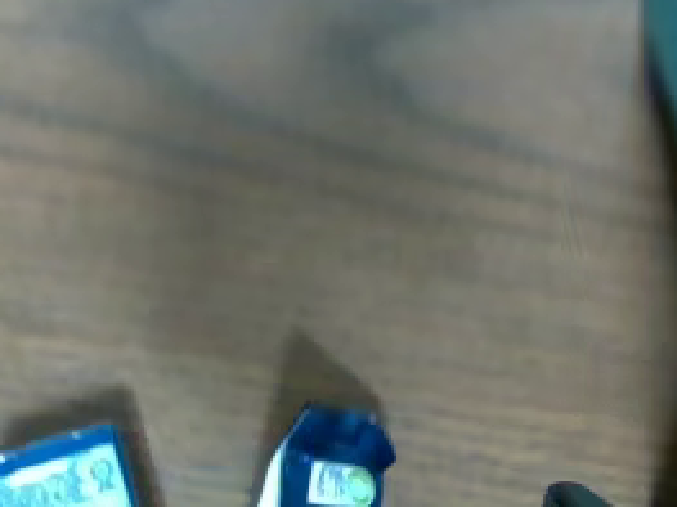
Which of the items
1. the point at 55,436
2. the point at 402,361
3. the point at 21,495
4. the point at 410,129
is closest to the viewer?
the point at 21,495

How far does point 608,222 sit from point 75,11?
19.2 cm

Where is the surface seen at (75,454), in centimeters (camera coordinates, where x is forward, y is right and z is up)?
(21.9, -7.1, -5.4)

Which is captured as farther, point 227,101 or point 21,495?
point 227,101

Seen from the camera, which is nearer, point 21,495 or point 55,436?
point 21,495

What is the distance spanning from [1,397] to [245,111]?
12.0cm

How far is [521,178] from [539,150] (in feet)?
0.040

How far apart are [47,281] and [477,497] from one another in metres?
0.145

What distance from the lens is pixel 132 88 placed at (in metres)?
0.274

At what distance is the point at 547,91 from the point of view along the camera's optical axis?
0.960 ft

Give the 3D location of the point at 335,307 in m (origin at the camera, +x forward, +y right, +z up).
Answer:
(0.263, -0.002, -0.017)

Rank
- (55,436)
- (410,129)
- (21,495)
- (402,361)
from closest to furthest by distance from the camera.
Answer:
(21,495)
(55,436)
(402,361)
(410,129)

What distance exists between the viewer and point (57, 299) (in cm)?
25.2

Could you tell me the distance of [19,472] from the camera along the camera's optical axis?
21.5cm

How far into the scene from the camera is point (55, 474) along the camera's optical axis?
21.7 centimetres

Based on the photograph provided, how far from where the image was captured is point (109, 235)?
0.259 metres

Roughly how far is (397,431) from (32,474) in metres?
0.106

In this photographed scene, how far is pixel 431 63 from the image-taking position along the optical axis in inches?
11.43

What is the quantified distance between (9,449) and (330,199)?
4.94 inches

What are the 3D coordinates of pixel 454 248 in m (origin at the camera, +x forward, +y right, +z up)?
(0.274, 0.036, 0.002)

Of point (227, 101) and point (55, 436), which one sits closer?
point (55, 436)

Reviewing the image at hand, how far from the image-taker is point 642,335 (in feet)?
0.899

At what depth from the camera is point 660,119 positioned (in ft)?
0.969
